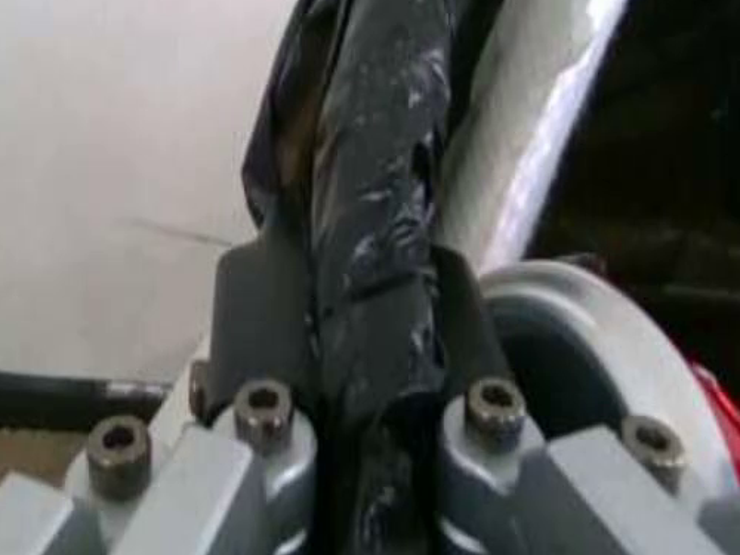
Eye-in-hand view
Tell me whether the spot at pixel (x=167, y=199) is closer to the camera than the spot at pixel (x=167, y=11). no
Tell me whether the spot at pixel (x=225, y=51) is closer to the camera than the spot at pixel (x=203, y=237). yes
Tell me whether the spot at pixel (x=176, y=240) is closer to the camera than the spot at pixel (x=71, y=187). no
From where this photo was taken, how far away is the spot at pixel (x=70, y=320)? 45.9 cm from the camera.
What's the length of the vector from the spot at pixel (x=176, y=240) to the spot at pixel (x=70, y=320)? Around 9.1 cm, point to point.
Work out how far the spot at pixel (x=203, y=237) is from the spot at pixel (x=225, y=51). Close to 12.4 cm.
